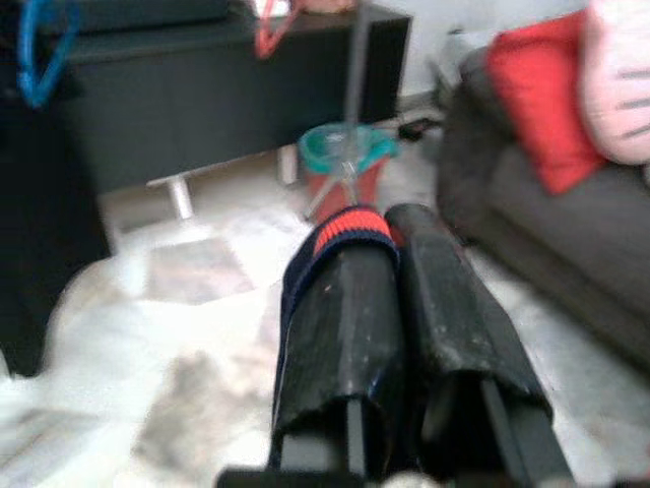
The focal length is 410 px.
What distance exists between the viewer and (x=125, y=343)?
0.950 metres

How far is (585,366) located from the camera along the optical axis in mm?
953

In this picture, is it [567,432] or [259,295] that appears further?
[259,295]

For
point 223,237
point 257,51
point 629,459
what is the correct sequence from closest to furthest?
point 629,459
point 257,51
point 223,237

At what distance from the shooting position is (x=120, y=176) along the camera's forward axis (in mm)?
1023

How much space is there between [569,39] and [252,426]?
1.005m

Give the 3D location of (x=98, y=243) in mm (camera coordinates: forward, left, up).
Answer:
(867, 481, -9)

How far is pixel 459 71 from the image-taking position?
3.308 feet

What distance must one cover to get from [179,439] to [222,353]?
0.201 meters

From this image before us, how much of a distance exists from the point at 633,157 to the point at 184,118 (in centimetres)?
98.0

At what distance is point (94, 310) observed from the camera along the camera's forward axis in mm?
1016

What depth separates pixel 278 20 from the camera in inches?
44.51

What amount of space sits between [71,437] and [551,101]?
3.780 feet

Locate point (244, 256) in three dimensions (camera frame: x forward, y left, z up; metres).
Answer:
(1.189, 0.233, -0.050)

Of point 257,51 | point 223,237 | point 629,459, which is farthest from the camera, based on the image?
point 223,237

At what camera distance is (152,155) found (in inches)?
40.73

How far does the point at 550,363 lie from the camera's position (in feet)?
3.136

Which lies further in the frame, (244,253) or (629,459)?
(244,253)

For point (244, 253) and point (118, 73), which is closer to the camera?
point (118, 73)

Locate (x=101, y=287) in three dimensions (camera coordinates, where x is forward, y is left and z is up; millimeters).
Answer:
(1075, 588, -126)

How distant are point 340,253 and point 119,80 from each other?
100.2 centimetres

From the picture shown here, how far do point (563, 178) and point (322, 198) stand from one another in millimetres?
600

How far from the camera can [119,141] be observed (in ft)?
3.178
